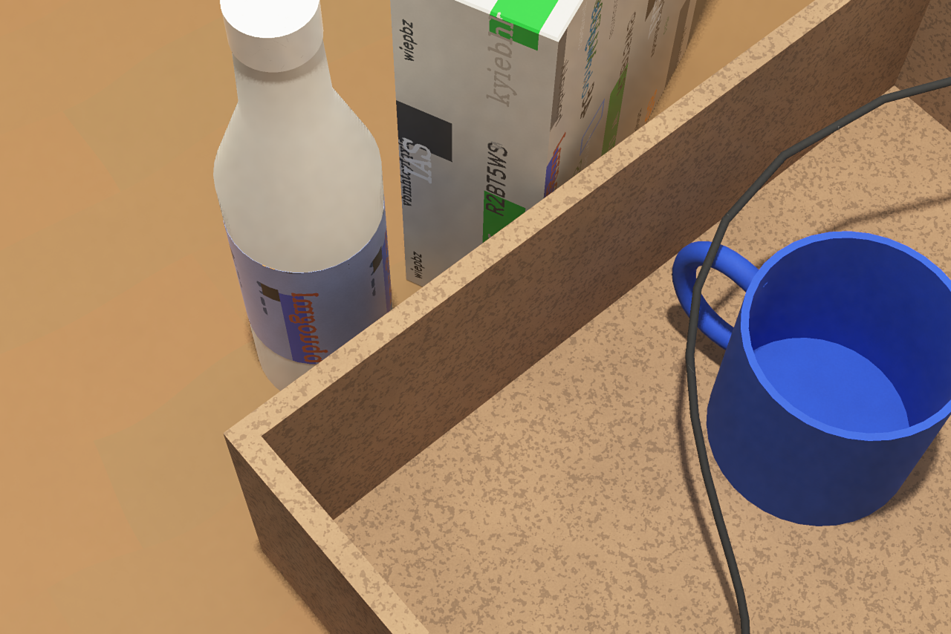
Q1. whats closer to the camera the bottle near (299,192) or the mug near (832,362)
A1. The bottle.

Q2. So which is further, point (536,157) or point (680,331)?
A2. Point (680,331).

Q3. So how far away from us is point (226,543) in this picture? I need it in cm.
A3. 62.6 cm.

